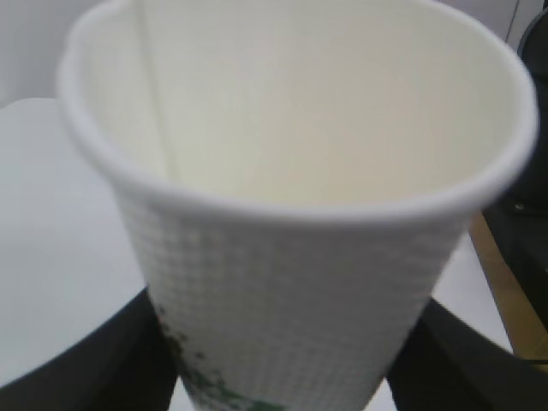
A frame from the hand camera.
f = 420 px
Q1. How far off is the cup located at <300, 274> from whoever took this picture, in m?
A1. 0.057 metres

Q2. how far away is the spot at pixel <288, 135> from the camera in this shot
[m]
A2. 0.125 metres

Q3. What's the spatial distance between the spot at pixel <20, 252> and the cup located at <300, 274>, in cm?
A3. 36.8 centimetres

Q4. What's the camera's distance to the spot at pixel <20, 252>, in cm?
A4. 35.3 centimetres

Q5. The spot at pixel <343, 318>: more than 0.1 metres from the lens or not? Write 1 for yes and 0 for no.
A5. 0

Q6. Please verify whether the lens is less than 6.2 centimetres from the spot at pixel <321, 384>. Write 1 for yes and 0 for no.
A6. 0

